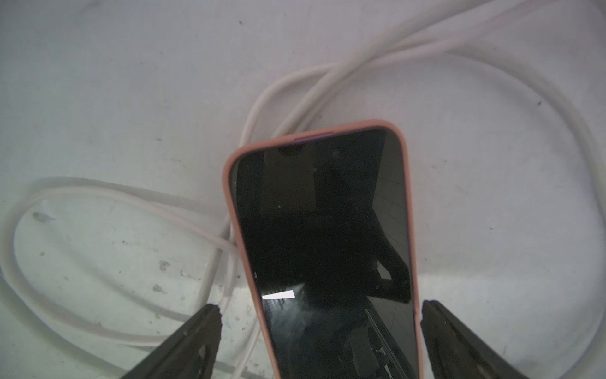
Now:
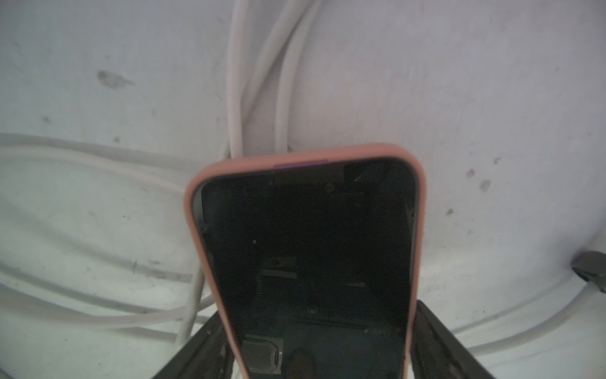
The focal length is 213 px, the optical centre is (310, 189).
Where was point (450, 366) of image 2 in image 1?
on the gripper
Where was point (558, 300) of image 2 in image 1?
out of view
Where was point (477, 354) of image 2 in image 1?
out of view
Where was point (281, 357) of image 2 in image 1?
out of view
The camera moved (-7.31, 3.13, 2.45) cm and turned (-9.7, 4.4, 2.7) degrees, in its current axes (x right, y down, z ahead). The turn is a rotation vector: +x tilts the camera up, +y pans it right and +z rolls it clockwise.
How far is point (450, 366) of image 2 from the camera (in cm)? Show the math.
Match in image 1: it moves with the camera, so can't triangulate
Estimated depth ≈ 6.2 cm
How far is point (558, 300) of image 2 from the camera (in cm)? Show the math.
Match in image 1: out of view, so can't triangulate
Estimated depth ≈ 12.3 cm
